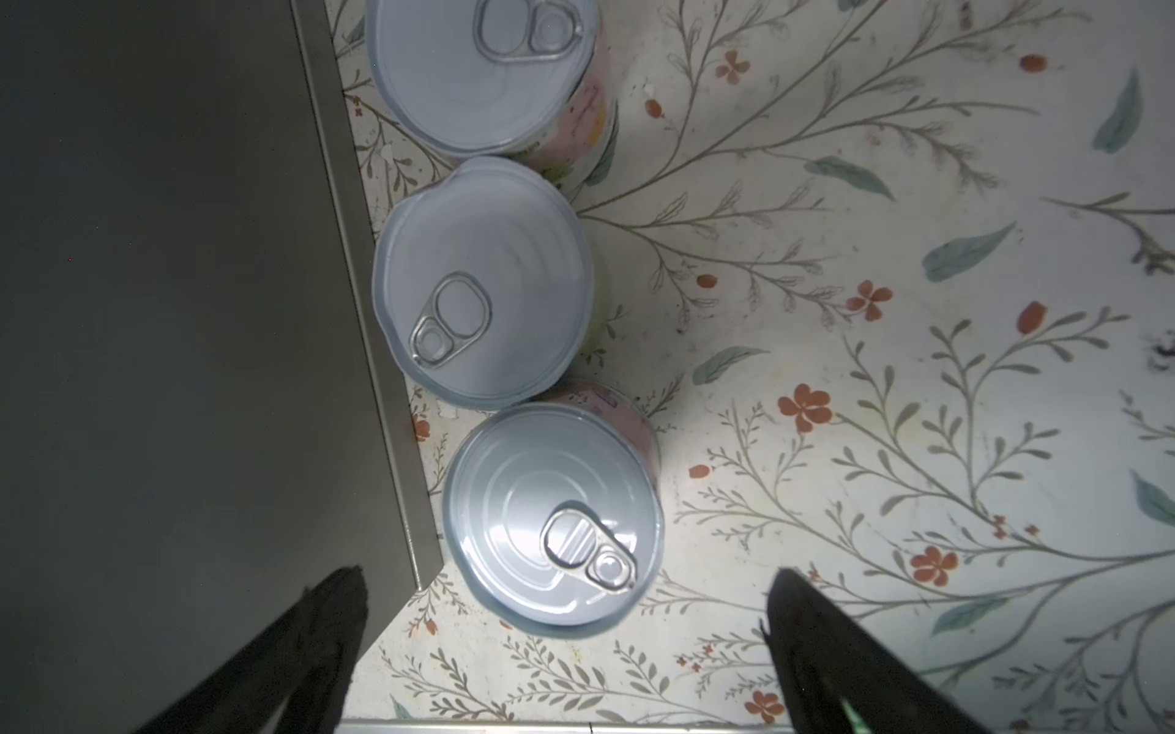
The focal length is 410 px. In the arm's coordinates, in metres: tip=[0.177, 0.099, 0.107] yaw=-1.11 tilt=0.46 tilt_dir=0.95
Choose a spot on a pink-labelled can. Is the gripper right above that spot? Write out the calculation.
Pink-labelled can: at (553, 514)
Spot straight below the gripper: (587, 520)
Offset right in the image ≈ -0.011 m
Offset up in the image ≈ 0.001 m
Image right, in the arm's axes = (cos(yaw), sin(yaw)) = (cos(-1.11), sin(-1.11)) = (0.445, -0.896)
Image up, in the arm's axes = (-sin(yaw), cos(yaw)) = (0.896, 0.445)
Move = offset right × image right + offset up × image up = -0.011 × (0.445, -0.896) + 0.001 × (0.896, 0.445) = (-0.004, 0.010) m
Goal = tip + move = (0.177, 0.099) + (-0.004, 0.010) = (0.173, 0.109) m
Length of the move = √((-0.004)² + 0.010²) = 0.011 m
Lined up (within 0.02 m)? 0.011 < 0.02, so yes
